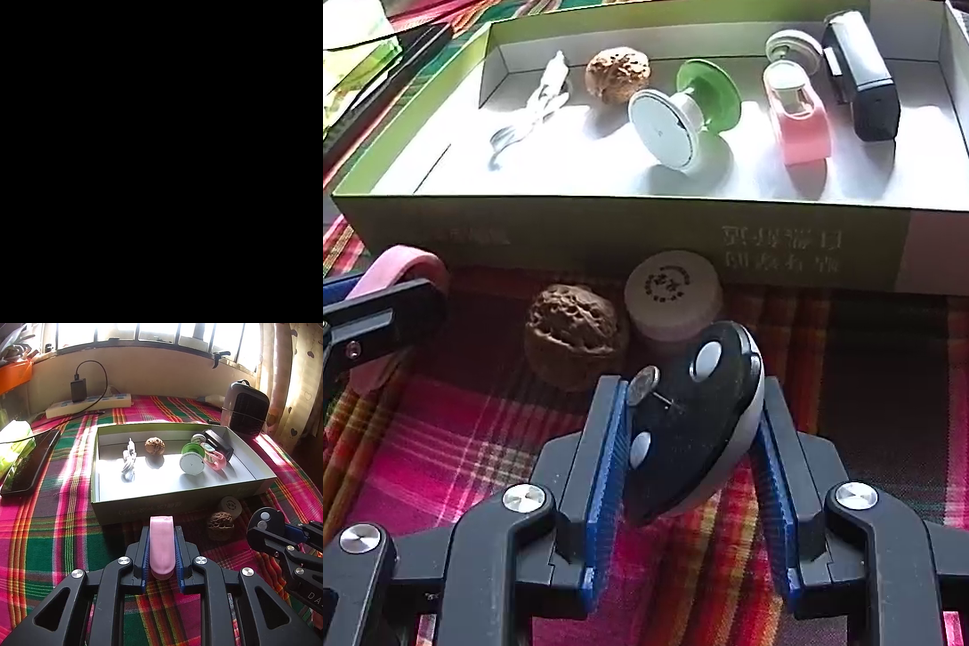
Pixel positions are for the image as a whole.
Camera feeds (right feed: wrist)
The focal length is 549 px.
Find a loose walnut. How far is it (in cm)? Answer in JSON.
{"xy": [571, 326], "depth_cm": 14.1}
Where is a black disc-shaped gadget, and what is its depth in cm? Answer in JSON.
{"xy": [691, 429], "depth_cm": 9.9}
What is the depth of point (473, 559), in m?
0.063
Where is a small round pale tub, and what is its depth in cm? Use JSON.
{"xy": [673, 293], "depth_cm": 15.1}
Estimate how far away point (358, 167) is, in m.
0.194
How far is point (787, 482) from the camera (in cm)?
8.0
